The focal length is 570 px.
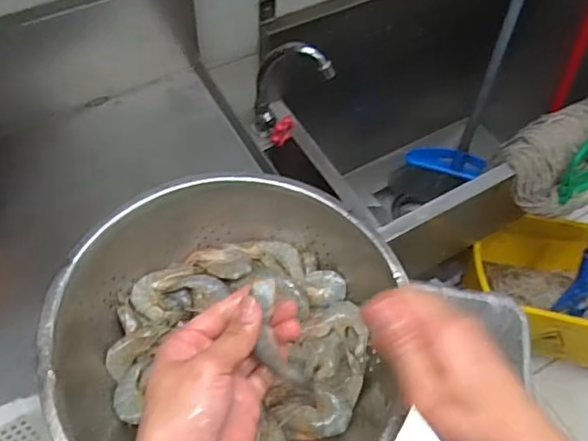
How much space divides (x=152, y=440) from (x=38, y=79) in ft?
1.943

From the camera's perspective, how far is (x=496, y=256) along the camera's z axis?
4.969 ft

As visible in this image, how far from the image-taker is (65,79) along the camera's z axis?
78.9cm

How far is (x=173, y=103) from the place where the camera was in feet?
2.717

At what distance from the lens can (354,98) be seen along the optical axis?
1.093 metres

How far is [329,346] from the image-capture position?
57.4 centimetres

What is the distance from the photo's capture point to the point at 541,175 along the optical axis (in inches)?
38.23

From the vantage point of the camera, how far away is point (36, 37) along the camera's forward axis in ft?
2.456

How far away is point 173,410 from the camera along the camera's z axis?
347mm

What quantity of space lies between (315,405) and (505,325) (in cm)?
65.0

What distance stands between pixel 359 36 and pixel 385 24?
0.058 m

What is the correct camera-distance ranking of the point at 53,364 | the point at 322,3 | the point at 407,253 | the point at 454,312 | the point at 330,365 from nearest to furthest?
the point at 454,312 < the point at 53,364 < the point at 330,365 < the point at 322,3 < the point at 407,253

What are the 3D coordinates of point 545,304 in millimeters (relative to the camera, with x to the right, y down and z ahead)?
(646, 217, 1470)

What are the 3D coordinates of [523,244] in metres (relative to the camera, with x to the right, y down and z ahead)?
(0.586, 0.061, 1.459)

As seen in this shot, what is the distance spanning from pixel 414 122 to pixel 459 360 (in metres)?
0.866

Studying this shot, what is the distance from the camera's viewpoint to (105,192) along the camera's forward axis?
2.553 ft

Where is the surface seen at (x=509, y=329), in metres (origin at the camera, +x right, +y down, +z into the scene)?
(0.405, 0.204, 1.073)

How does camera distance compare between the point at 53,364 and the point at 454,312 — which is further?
the point at 53,364

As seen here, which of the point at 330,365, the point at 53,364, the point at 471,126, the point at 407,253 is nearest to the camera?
the point at 53,364

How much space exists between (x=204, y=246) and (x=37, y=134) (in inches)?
12.65

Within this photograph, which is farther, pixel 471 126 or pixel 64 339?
pixel 471 126

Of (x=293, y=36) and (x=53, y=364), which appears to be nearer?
(x=53, y=364)

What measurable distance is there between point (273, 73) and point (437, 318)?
2.230ft
